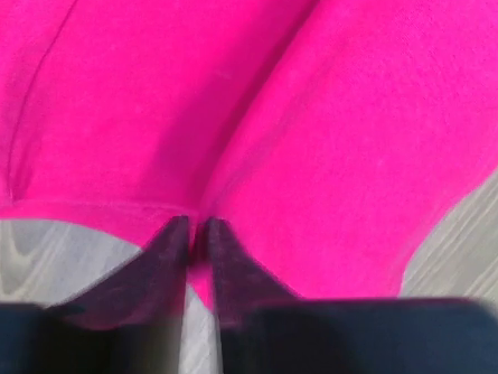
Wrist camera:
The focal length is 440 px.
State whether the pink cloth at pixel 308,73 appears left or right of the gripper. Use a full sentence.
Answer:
To center on the pink cloth at pixel 308,73, the arm must translate right.
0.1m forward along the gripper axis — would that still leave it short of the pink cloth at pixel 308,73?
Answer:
Nope.
